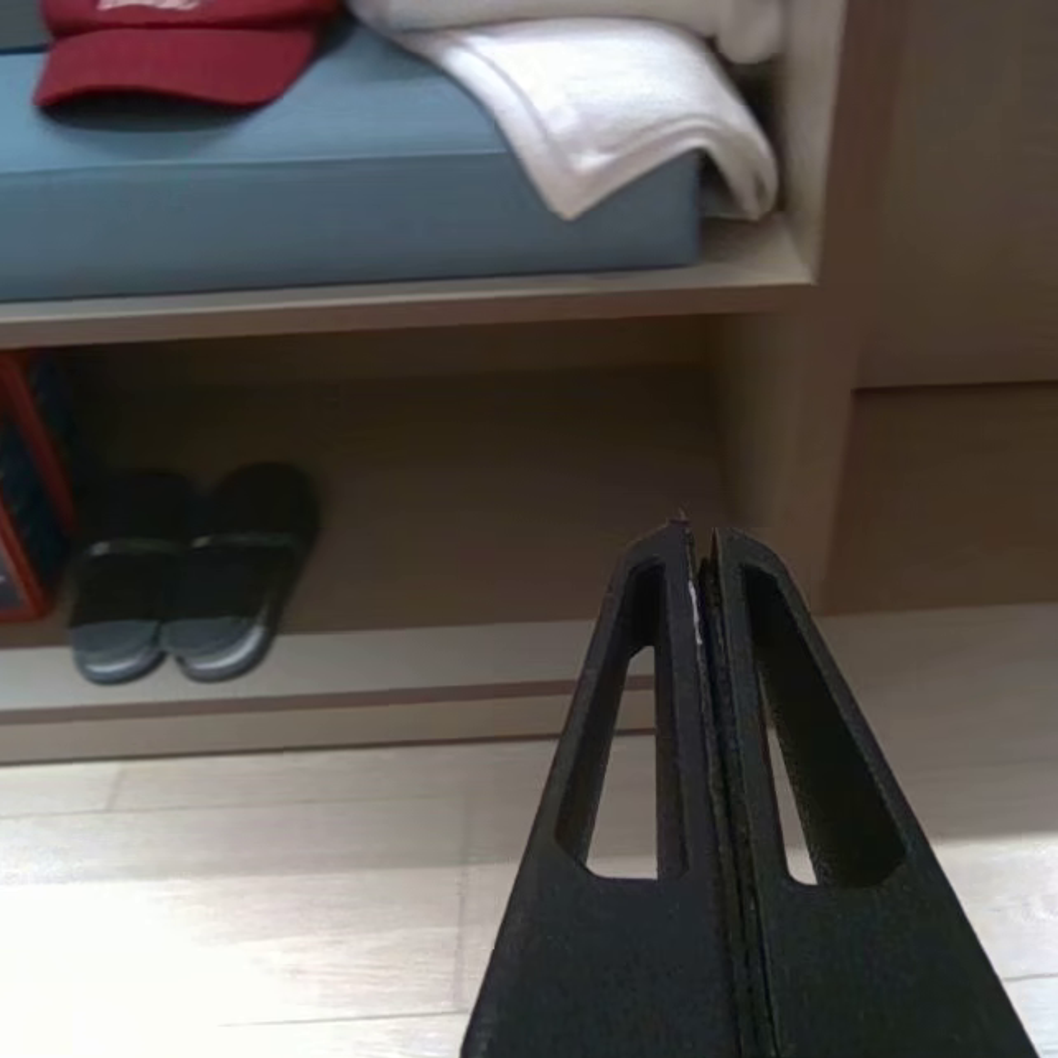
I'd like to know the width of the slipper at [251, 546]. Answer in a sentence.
For the slipper at [251, 546], the width is 10.3 cm.
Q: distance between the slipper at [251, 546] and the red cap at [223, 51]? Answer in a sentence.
The real-world distance between the slipper at [251, 546] and the red cap at [223, 51] is approximately 44.9 cm.
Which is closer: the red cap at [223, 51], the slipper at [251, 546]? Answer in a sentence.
Of the red cap at [223, 51] and the slipper at [251, 546], the lower depth value goes to the red cap.
